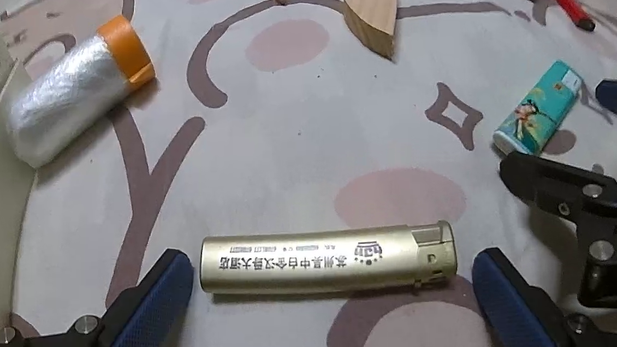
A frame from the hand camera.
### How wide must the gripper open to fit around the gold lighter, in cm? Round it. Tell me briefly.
About 2 centimetres, judging by the image.

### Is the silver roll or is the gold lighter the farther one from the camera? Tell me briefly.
The silver roll, I'd say.

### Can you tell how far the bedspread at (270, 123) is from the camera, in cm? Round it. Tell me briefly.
14 centimetres or so.

